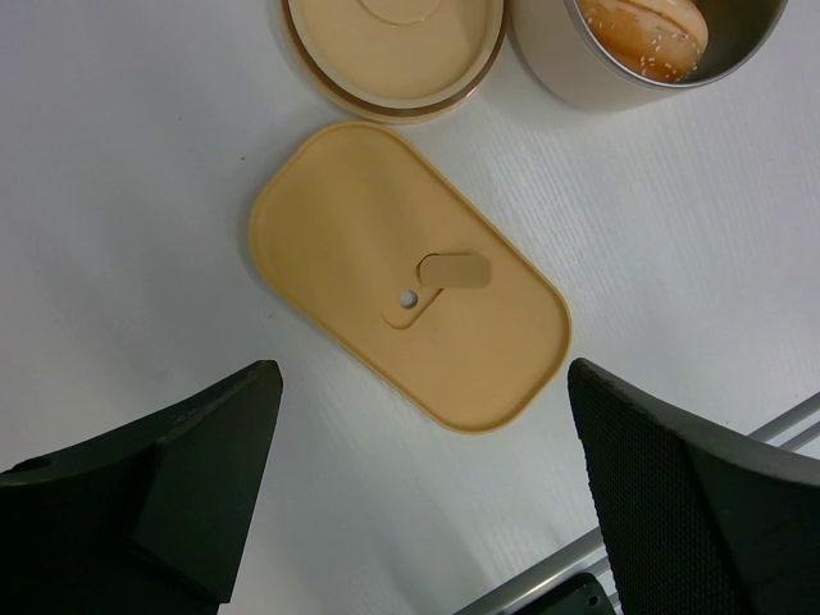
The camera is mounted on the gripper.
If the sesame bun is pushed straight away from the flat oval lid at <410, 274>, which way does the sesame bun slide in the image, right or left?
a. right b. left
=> a
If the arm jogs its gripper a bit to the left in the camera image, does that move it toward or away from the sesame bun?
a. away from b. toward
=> a
